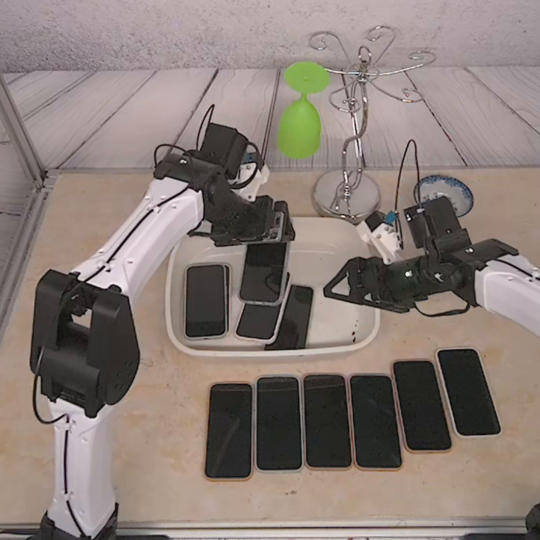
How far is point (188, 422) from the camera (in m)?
0.882
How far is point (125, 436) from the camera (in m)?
0.871
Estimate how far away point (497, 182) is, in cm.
122.4
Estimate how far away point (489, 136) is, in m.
1.215
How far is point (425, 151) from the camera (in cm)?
124.1
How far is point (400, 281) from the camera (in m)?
0.778
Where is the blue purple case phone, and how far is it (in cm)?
(470, 395), 90.1 cm
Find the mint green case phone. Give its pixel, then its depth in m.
(208, 296), 0.983 m
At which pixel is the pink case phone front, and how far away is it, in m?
(372, 439), 0.849 m
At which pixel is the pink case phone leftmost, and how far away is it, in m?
(288, 334), 0.959 m
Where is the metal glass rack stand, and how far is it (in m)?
(351, 194), 1.174 m
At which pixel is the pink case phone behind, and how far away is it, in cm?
(324, 401), 88.7 cm
